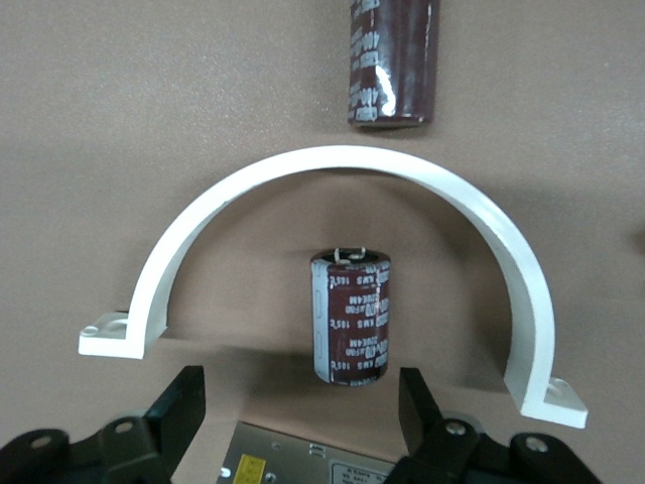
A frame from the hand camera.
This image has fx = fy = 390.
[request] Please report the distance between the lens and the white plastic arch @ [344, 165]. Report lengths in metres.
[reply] I'd say 0.131 m.
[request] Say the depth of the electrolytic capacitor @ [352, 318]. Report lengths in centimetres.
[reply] Around 13.9 cm.
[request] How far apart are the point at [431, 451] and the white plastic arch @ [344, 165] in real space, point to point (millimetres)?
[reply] Somewhere around 88 mm.
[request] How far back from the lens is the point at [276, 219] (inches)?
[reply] About 6.3 in from the camera.
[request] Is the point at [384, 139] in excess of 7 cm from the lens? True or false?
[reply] true
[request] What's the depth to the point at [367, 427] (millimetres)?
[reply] 180 mm or so.
